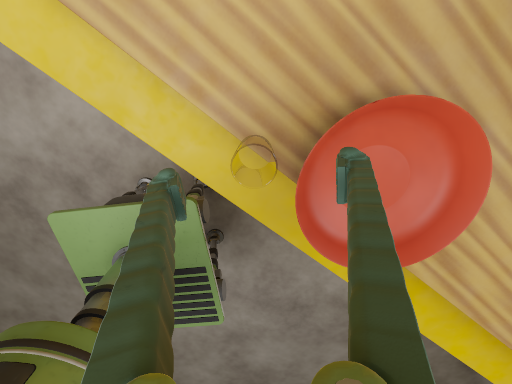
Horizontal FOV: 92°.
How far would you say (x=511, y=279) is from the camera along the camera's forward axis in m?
0.47

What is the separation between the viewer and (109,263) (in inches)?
35.63

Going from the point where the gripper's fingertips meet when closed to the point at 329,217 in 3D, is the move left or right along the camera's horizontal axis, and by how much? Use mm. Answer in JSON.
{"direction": "right", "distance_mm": 119}

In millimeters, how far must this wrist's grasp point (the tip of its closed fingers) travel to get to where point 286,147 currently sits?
163

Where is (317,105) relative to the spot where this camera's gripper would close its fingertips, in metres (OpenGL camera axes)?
(0.086, 0.111, -0.122)

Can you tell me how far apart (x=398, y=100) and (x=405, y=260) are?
24.5 centimetres

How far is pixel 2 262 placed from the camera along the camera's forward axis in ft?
5.13

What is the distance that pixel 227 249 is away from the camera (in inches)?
58.92

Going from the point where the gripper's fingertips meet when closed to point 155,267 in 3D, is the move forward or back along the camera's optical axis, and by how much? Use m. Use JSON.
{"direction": "back", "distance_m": 0.127}

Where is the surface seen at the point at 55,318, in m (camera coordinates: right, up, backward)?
(-1.426, -0.900, -1.753)

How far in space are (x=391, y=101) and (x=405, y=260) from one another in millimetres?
246

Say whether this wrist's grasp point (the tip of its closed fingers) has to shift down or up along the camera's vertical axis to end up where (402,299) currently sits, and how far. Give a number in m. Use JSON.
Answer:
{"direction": "down", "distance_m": 0.046}

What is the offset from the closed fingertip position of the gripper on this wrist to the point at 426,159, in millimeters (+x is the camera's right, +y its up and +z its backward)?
(253, 35, -136)

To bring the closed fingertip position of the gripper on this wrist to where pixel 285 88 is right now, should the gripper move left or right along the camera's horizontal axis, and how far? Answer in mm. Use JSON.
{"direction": "right", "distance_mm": 39}

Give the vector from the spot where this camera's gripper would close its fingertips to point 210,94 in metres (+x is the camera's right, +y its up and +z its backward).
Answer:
(-0.067, 0.126, -0.118)

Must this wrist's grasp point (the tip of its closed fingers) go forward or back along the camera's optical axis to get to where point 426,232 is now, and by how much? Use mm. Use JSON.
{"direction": "forward", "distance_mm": 159}

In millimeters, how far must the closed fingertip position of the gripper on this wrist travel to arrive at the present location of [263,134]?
158

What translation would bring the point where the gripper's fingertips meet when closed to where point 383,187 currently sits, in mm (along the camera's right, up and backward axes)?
(202, -6, -162)

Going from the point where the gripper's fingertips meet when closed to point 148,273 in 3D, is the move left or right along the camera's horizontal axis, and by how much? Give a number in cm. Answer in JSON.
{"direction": "left", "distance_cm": 4.6}

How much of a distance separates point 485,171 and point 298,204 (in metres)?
0.25
